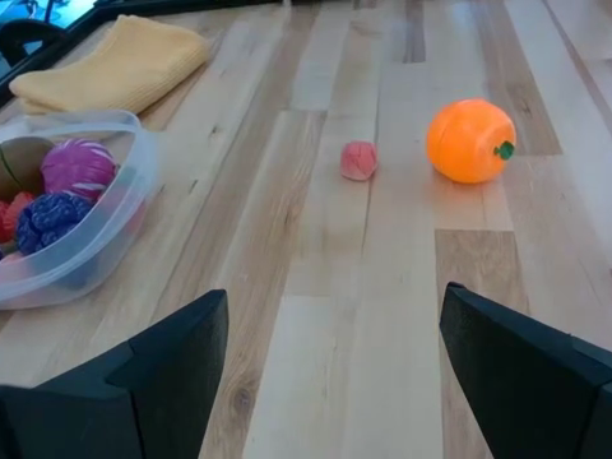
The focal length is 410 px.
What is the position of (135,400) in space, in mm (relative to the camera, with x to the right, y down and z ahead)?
(-25, 25, 58)

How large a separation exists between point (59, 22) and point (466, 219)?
2.296ft

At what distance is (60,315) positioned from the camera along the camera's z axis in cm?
26.1

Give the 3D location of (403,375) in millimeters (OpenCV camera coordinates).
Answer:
(49, 74, 208)

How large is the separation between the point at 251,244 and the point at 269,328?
2.69 inches

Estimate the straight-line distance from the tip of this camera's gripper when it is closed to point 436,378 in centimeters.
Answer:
12.4

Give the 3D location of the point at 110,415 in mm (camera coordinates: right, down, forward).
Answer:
(-25, 24, 52)

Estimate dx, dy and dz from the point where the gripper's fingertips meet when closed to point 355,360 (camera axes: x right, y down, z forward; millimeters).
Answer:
(19, 48, 108)

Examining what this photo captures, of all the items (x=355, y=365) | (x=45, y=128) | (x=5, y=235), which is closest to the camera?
(x=355, y=365)

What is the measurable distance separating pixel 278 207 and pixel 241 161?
0.232 feet

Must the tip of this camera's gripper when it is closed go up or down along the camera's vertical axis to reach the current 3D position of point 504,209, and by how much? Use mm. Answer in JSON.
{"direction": "up", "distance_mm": 33}

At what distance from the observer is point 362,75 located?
42.6 centimetres

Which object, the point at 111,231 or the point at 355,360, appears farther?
the point at 111,231

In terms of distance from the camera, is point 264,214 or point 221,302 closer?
point 221,302

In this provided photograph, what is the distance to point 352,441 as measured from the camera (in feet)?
0.622

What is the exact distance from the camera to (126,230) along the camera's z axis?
0.940 ft

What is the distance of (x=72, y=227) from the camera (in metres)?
0.248

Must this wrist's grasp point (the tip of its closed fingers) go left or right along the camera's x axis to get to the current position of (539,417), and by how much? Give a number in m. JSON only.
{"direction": "right", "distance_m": 0.033}

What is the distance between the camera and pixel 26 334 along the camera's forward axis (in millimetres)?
254

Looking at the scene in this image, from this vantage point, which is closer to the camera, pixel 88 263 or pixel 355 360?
pixel 355 360

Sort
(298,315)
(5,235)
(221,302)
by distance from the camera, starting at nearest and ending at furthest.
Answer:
(221,302), (298,315), (5,235)

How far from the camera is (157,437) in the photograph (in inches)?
2.56

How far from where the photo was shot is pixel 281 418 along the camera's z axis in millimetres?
201

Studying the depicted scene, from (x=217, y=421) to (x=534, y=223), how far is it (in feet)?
0.729

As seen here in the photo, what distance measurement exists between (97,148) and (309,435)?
24.5cm

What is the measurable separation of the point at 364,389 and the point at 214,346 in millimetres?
136

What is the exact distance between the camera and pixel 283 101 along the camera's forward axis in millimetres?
411
